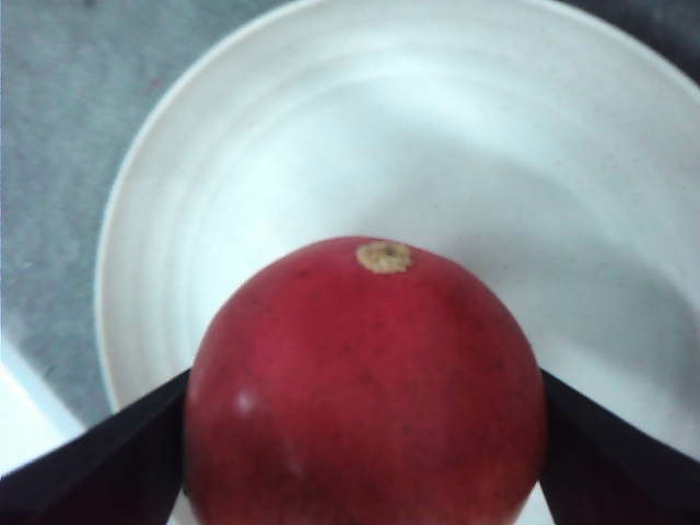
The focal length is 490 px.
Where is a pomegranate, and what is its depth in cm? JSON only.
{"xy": [368, 384], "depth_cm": 8.3}
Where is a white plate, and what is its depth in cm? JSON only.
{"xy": [219, 165], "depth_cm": 16.1}
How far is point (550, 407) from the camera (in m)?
0.098
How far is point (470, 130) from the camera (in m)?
0.144
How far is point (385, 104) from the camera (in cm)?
15.1
